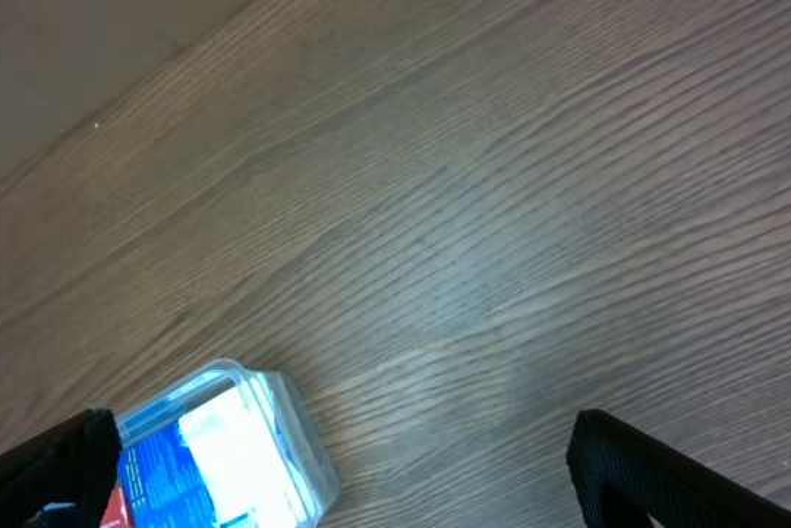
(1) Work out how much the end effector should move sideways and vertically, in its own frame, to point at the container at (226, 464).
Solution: The gripper should go 0.084 m to the left and 0.214 m down.
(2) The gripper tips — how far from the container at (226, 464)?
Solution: Something like 0.297 m.
